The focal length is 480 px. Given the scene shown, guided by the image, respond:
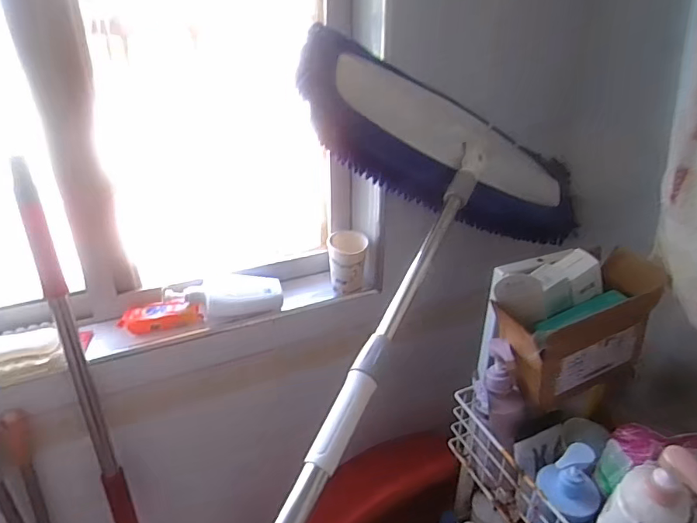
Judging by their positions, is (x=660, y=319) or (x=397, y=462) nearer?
(x=660, y=319)

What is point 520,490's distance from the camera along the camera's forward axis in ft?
2.059

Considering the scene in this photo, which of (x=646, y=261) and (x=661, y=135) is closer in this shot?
(x=661, y=135)

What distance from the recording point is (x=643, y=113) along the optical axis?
594 mm

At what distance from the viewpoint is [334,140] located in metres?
0.624

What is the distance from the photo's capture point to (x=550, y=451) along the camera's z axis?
68.5cm

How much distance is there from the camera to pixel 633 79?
2.024ft

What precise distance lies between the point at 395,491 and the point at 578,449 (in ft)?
1.399

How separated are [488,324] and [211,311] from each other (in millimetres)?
433

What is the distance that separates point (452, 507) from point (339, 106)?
2.480 feet

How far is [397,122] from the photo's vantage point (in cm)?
66.0

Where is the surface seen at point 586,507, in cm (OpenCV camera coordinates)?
(29.8, 30.7, 59.6)

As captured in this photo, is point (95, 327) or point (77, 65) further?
point (95, 327)

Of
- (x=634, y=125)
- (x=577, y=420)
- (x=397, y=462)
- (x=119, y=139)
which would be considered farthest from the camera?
(x=397, y=462)

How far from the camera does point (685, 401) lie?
70.4cm

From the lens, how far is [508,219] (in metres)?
0.823

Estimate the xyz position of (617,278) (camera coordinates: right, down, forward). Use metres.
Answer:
(0.387, 0.024, 0.685)

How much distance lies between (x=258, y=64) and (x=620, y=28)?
552 mm

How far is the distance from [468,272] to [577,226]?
21.7 centimetres

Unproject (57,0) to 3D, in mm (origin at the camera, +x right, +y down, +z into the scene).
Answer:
(-343, -308, 562)

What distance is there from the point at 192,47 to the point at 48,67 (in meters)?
0.258

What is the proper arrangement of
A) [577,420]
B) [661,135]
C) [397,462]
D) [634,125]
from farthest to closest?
[397,462] → [577,420] → [634,125] → [661,135]

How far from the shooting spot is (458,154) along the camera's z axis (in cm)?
72.3
